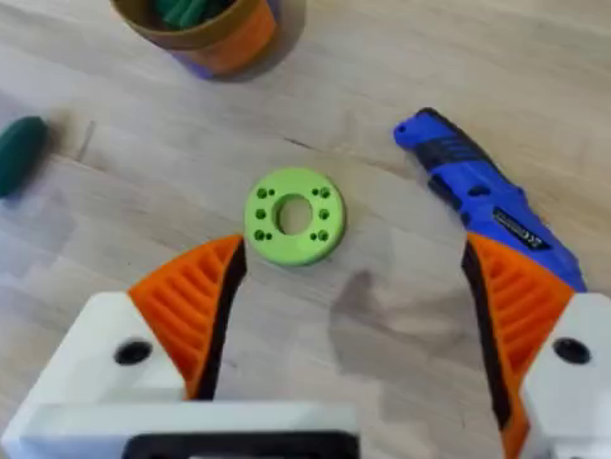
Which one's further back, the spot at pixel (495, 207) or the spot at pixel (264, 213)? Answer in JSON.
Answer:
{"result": "spot at pixel (264, 213)"}
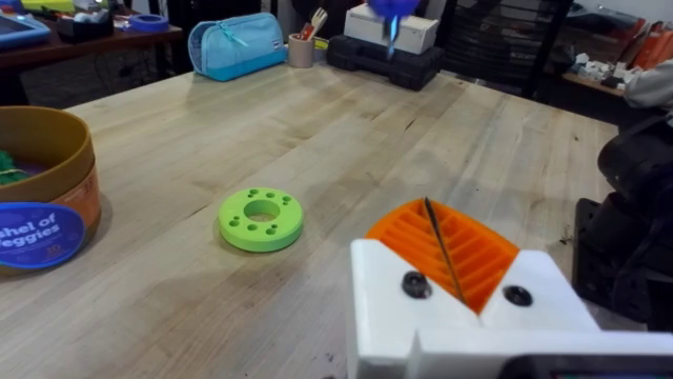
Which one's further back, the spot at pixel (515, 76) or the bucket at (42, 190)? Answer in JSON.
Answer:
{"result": "spot at pixel (515, 76)"}
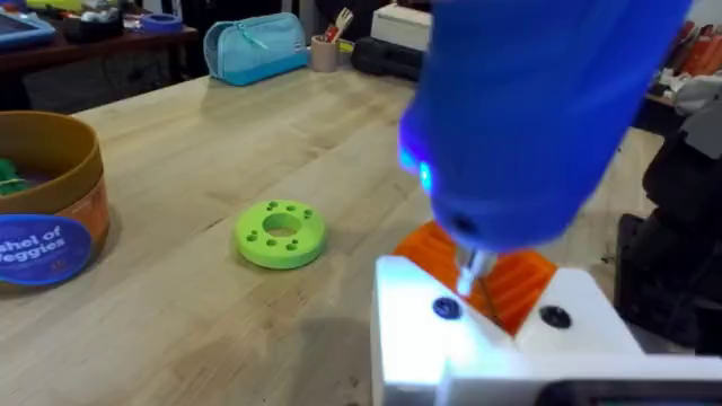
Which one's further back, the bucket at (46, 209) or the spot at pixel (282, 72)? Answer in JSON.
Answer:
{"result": "spot at pixel (282, 72)"}
